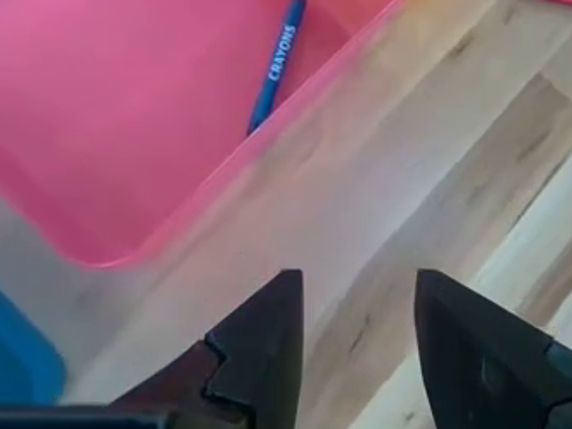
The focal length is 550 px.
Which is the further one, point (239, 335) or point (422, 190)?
point (422, 190)

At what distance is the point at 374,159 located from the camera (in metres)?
0.282

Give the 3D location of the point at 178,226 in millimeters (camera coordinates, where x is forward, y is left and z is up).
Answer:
(267, 51, -6)

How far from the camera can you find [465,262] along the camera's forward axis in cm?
27.6

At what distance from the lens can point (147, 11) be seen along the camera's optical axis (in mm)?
286

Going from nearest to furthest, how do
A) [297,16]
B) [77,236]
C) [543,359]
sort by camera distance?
[543,359], [77,236], [297,16]

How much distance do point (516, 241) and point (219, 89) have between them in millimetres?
171

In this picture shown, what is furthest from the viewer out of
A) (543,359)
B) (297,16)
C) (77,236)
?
(297,16)

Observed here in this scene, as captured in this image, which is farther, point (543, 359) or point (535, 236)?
point (535, 236)

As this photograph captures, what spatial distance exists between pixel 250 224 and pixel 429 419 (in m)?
0.126

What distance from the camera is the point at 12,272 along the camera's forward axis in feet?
0.846

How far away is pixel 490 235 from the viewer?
0.279 meters

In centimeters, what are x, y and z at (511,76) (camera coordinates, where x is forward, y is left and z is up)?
(29.7, -12.5, 7.6)

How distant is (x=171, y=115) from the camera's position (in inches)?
10.90

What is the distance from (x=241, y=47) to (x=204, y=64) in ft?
0.071

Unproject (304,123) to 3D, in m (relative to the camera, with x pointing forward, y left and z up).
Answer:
(0.282, -0.010, 0.046)

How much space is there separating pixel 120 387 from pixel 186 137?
12.0 cm

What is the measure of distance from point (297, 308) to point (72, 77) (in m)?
0.227

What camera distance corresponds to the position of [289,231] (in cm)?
27.2

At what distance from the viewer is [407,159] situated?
0.283 m

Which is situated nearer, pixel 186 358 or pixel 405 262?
pixel 186 358

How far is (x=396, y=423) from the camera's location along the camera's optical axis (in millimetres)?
259

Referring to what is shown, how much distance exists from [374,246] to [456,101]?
0.092 metres
